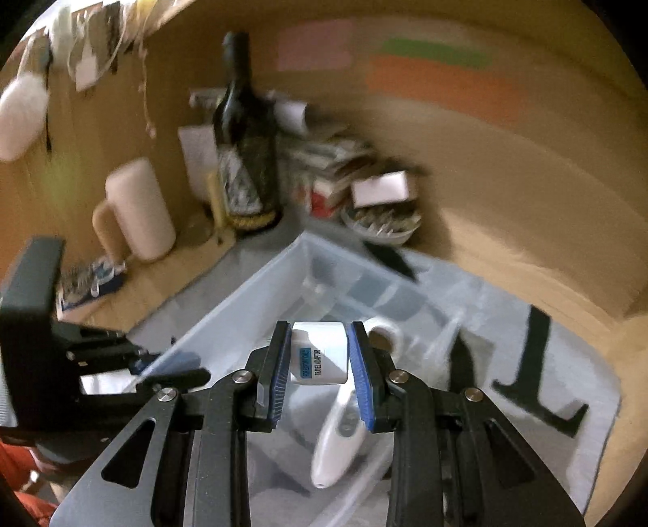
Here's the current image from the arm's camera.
| distance from camera to the white travel adapter located at <322, 357> (metres) | 0.114 |
| more distant of the bin located at <243, 296> / the point at <173, 263> | point at <173, 263> |
| the point at <478, 307> camera depth (metres) | 0.259 |
| estimated depth of the point at <290, 343> (metres) | 0.112 |
| the point at <315, 481>-to-point at <192, 173> depth gap (metres) | 0.243 |
| the point at <376, 110> distance from lens (metres) | 0.300 |
| straight-line distance the bin located at <243, 296> to the white travel adapter located at <322, 357> (metres) | 0.104 |
| range to the point at <401, 189> (metres) | 0.280 |
